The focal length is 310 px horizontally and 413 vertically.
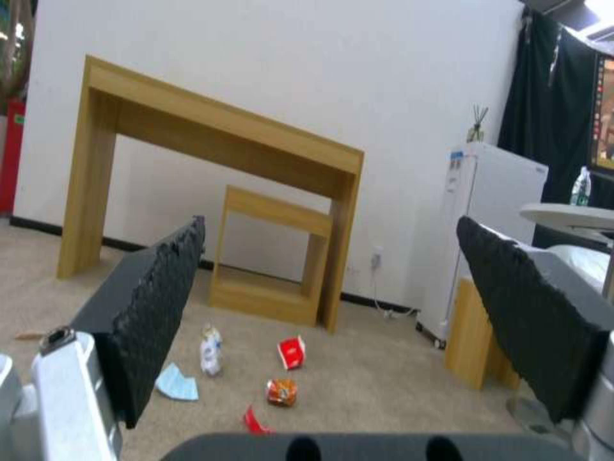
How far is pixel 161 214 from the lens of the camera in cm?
200.4

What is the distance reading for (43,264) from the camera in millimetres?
1440

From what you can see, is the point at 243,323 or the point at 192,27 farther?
the point at 192,27

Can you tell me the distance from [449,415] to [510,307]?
52.43 inches

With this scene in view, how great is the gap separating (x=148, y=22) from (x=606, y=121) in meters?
2.269

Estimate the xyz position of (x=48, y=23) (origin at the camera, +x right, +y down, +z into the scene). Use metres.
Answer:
(-1.499, -0.899, 1.766)

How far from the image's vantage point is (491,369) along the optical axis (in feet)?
5.522

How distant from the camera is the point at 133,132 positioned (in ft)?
5.459

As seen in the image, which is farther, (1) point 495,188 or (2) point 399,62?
(2) point 399,62

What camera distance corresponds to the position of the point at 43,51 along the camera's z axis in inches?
69.79

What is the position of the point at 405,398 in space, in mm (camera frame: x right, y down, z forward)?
(396, 510, 1238)

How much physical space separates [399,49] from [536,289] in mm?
2440

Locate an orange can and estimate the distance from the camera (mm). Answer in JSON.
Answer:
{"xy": [281, 392], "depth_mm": 970}

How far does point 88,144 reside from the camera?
1.387 meters

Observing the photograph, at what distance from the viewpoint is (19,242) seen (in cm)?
159.8

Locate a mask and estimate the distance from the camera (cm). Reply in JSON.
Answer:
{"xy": [176, 385], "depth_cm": 90.0}

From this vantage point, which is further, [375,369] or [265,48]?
[265,48]

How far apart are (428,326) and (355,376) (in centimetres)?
94.3

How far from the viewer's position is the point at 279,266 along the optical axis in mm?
2179
